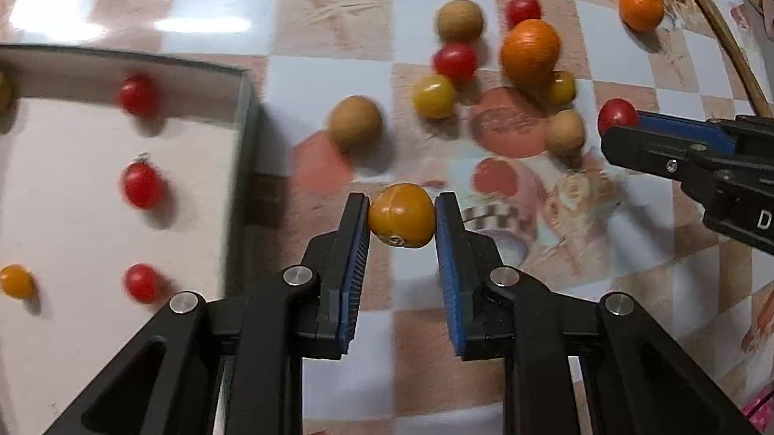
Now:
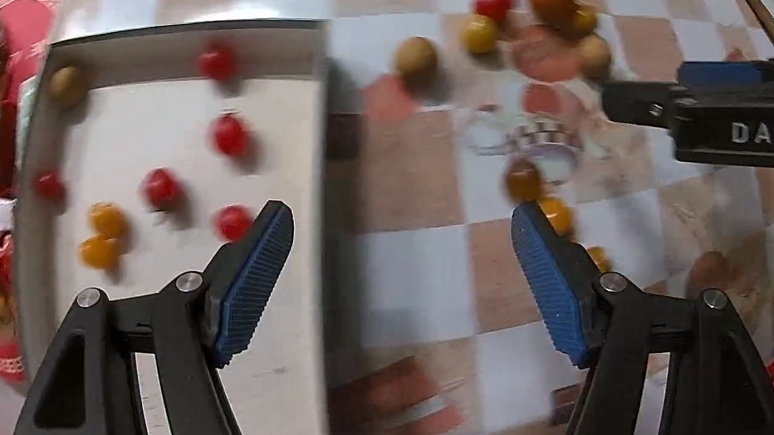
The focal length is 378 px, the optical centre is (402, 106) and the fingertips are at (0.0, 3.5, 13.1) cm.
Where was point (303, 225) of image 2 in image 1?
[214, 293]
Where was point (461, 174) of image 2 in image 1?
[394, 257]
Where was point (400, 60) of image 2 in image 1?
[338, 119]
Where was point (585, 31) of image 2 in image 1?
[560, 102]
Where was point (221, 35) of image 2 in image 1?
[144, 67]
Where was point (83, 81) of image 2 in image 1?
[10, 88]
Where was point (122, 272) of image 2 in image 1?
[41, 304]
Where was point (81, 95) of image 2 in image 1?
[7, 103]
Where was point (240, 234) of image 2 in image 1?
[147, 298]
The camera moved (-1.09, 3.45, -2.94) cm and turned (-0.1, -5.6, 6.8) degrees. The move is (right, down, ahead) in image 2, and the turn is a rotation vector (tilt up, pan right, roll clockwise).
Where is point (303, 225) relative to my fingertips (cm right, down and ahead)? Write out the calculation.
Match in image 1: (214, 293)
Lens distortion: too large to triangulate
Estimated depth: about 18.0 cm
Right of the camera: about -5.0 cm
Down from the camera: about 6.0 cm
Offset = (right, down, depth) - fingertips = (-5.0, 6.0, 18.0) - (0.0, 3.5, 13.1) = (-5.0, 2.5, 4.9) cm
Between the fingers? no
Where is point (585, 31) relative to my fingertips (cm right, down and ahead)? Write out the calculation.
Match in image 1: (560, 102)
Lens distortion: too large to triangulate
Estimated depth: about 22.0 cm
Right of the camera: about 11.8 cm
Down from the camera: about -4.9 cm
Offset = (right, down, depth) - fingertips = (11.8, -4.9, 22.0) - (0.0, 3.5, 13.1) = (11.8, -8.4, 8.9) cm
Between the fingers? no
